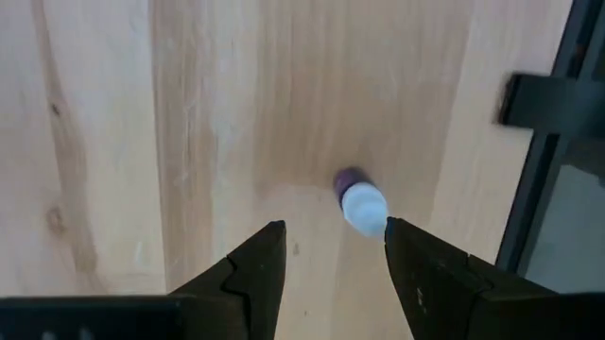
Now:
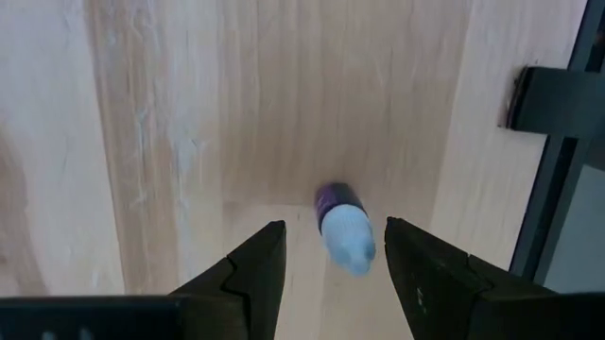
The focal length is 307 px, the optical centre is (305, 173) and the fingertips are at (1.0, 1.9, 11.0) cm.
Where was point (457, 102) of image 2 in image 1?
[457, 101]
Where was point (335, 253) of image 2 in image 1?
[354, 222]
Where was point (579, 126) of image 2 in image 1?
[562, 122]
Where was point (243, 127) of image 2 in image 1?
[275, 119]
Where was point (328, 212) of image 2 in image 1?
[347, 190]
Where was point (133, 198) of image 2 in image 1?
[177, 176]
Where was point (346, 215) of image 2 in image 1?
[363, 191]
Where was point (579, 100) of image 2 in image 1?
[559, 102]
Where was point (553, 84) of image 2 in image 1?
[538, 89]
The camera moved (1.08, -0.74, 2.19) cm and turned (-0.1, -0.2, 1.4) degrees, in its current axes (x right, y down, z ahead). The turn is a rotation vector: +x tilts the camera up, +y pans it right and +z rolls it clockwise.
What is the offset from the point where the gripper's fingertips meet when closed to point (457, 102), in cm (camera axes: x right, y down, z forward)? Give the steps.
Same point in image 1: (457, 101)
Lens distortion: small
Corrected for the turn = (457, 101) rotated by (0.1, 0.2, -1.4) degrees = (457, 97)
Shift in y = 97 - 102 = -5 px, too small to triangulate
Depth by eye ≈ 12.6 cm
Right of the camera = (x - centre x) * depth / focal length = (457 - 305) * 12.6 / 307 = 6.2 cm
Down from the camera = (y - centre y) * depth / focal length = (102 - 173) * 12.6 / 307 = -2.9 cm
From the fingertips = (right, down, depth) - fingertips = (6.2, -2.9, 12.6) - (1.0, 1.9, 11.0) = (5.2, -4.8, 1.6) cm
Is that point where the fingertips would close? no
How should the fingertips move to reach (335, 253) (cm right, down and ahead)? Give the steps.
Same point in image 1: (354, 222)
Lens distortion: small
Corrected for the turn = (354, 222) rotated by (0.1, 0.2, -1.4) degrees = (356, 220)
Shift in y = 220 - 253 = -33 px
Pixels from centre = 220 - 173 = 47 px
Depth = (focal length * move down - pixels from centre * move ahead) / shift = (307 * (-0.74) - 47 * 2.19) / (-33) = (-227.18 - 102.93) / (-33) = -330.11 / (-33) = 10.0 cm
Right of the camera = (x - centre x) * depth / focal length = (335 - 305) * 10.0 / 307 = 1.0 cm
Down from the camera = (y - centre y) * depth / focal length = (253 - 173) * 10.0 / 307 = 2.6 cm
From the fingertips = (right, down, depth) - fingertips = (1.0, 2.6, 10.0) - (1.0, 1.9, 11.0) = (0.0, 0.7, -1.0) cm
Is that point where the fingertips would close? yes
